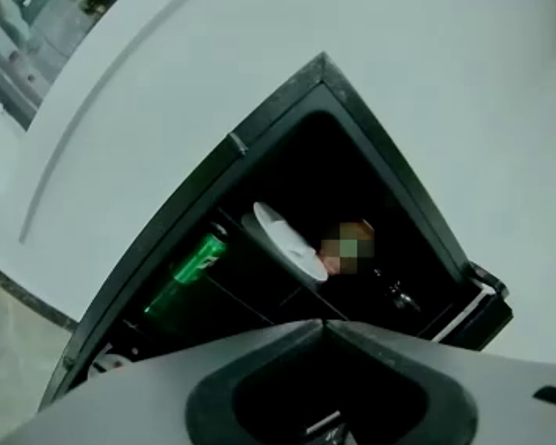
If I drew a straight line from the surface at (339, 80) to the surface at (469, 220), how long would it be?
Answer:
approx 77.3 centimetres
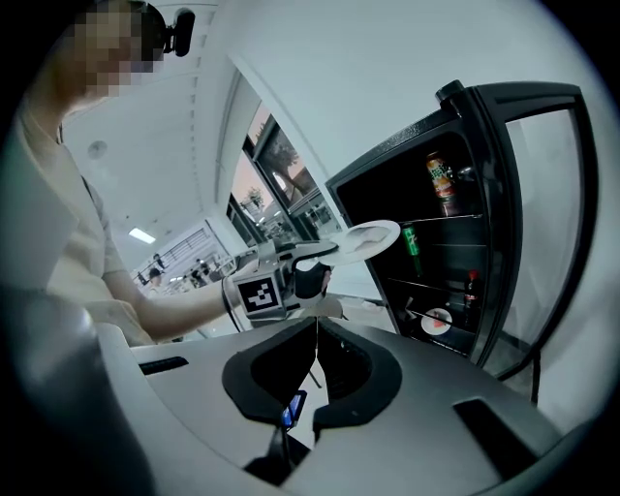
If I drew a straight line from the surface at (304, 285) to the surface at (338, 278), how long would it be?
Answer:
approx 119.6 centimetres
